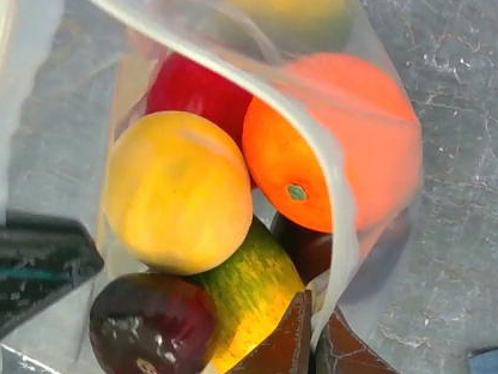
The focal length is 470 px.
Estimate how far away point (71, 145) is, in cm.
39.3
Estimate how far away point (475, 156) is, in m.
0.40
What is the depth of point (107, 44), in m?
0.38
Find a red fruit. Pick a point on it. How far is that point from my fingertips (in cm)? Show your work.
Where the fingertips would meet: at (313, 297), depth ≈ 14.9 cm
Red fruit: at (153, 320), depth ≈ 16.6 cm
Forward = object depth - fingertip depth = 16.6 - 14.9 = 1.7 cm
Right of the fingertips ≈ -5.7 cm
Down from the fingertips ≈ 1.0 cm
Total distance = √(forward² + right² + down²) = √(1.7² + (-5.7)² + 1.0²) = 6.0 cm
